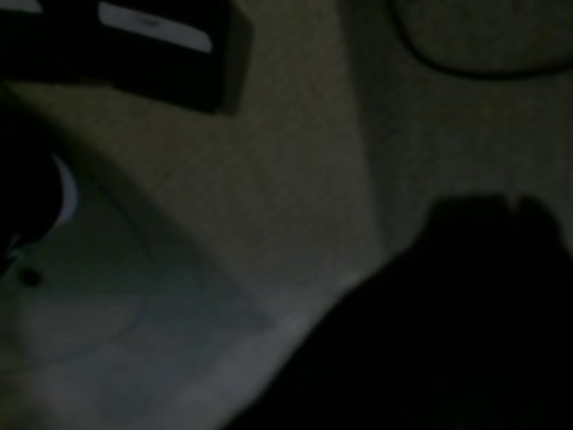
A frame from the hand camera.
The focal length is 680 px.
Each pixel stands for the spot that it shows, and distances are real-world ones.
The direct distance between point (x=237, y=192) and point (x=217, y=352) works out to 22.7 cm.
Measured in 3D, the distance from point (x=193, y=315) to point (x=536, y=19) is 47.8 cm.
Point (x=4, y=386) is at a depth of 94.1 cm.
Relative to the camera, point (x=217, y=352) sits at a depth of 81.5 cm.
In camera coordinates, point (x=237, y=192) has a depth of 67.8 cm.
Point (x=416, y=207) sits 63.1 cm from the camera.
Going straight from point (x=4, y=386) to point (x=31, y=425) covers 7.7 cm.
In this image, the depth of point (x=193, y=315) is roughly 78.8 cm.
